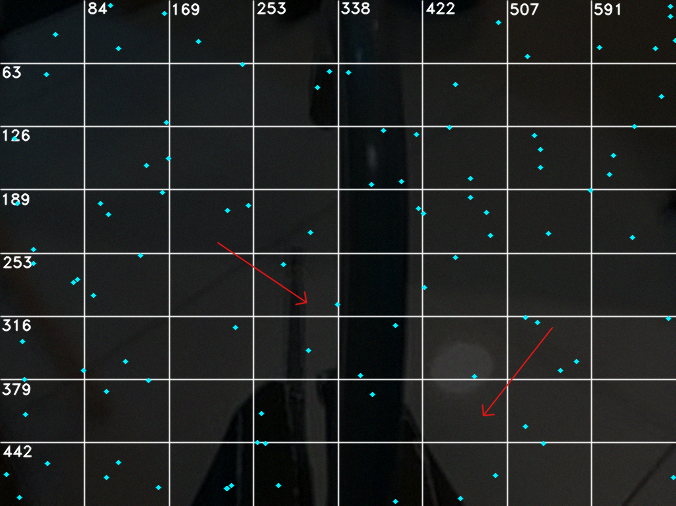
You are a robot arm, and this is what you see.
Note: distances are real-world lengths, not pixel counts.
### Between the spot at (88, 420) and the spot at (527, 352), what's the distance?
532 mm

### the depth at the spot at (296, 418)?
90 mm

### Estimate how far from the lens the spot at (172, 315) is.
1105 mm

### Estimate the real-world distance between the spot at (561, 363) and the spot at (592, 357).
40 mm

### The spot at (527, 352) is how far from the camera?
1094 mm

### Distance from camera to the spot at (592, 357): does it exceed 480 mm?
Yes

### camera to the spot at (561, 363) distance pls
1083 mm

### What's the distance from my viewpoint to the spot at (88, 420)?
984 mm

